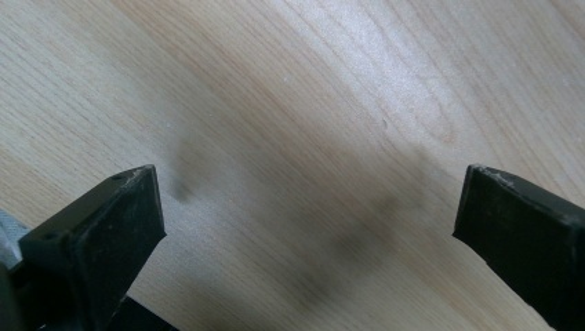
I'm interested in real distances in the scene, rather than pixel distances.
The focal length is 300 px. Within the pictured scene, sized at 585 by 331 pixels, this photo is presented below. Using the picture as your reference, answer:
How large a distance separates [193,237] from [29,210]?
5.7cm

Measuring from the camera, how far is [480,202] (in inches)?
3.06

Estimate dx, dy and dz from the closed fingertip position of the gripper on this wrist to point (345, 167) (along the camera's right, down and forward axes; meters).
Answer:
(0.009, -0.008, -0.013)

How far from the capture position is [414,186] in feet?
0.332

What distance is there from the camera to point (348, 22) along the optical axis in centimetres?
8.8

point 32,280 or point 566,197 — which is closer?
point 32,280

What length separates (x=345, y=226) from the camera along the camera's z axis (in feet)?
0.344

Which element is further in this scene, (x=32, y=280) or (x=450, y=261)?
(x=450, y=261)

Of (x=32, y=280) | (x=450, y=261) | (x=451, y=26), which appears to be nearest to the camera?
(x=32, y=280)

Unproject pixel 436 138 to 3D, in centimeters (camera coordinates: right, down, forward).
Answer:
(4.7, -0.9, 9.7)

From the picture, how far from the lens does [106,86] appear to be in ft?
0.304

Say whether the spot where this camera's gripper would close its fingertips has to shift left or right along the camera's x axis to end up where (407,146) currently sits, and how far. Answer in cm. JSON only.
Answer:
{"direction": "right", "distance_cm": 2.9}

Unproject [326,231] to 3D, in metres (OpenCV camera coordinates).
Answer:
(0.012, 0.023, 0.105)

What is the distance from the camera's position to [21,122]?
0.312 feet

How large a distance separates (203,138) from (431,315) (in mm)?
107

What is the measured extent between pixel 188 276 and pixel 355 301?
0.063 m

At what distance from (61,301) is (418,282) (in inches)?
4.23

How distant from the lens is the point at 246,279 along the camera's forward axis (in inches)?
4.33

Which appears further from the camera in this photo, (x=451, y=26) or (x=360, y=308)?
(x=360, y=308)

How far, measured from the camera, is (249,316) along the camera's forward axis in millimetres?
114

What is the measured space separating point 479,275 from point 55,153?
0.154 metres

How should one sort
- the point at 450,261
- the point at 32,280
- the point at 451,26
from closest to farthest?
the point at 32,280
the point at 451,26
the point at 450,261

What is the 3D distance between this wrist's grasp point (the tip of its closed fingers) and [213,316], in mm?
63

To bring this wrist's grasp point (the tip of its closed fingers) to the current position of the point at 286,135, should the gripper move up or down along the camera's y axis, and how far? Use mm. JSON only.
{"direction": "up", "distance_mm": 18}

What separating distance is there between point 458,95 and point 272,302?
97 mm

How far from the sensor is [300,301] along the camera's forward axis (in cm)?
11.2

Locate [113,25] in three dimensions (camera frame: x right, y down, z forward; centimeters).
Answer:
(-5.3, -4.2, 8.8)
